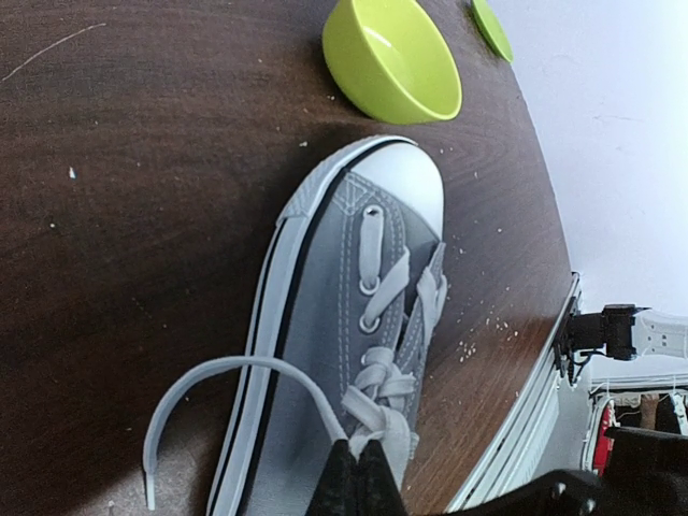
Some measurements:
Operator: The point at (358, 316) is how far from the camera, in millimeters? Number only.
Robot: 147
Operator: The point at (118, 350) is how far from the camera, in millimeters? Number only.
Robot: 112
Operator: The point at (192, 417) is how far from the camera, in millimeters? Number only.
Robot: 128
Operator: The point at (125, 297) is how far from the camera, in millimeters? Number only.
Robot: 117
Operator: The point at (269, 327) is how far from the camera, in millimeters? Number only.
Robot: 141
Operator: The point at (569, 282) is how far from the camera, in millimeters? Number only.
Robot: 625
